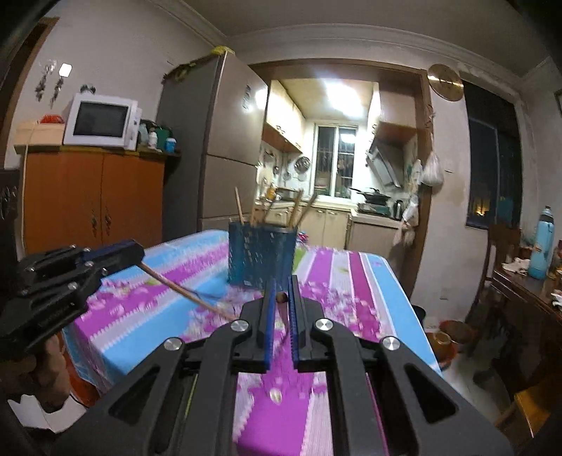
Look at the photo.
**Report the depth value at the microwave @ (112,127). In cm, please.**
66

**Measure the width of the blue perforated utensil holder @ (260,252) from the image. In cm, please.**
14

**whats closer to the camera the blue perforated utensil holder @ (260,252) or the fridge @ (213,109)**
blue perforated utensil holder

